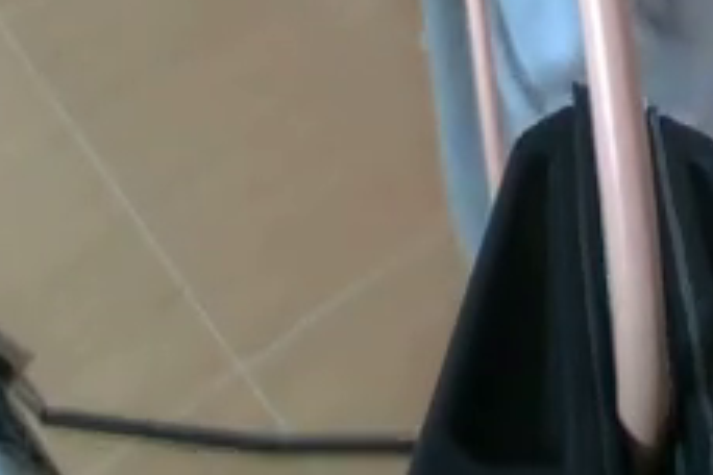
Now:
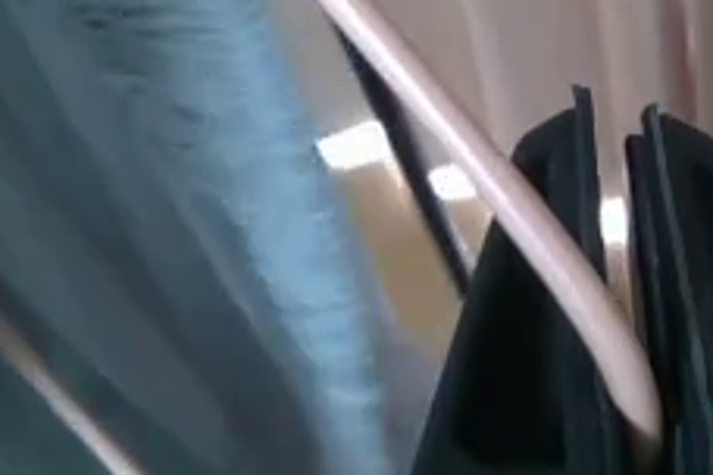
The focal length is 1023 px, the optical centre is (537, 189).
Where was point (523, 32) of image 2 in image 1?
out of view
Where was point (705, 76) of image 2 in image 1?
out of view
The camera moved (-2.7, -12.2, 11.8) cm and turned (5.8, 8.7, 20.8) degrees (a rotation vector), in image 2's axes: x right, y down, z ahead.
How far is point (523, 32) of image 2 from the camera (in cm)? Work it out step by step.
Match in image 1: out of view, so can't triangulate
Depth by eye ≈ 96.5 cm
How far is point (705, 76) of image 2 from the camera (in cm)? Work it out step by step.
Match in image 1: out of view, so can't triangulate
Depth by eye ≈ 93.8 cm
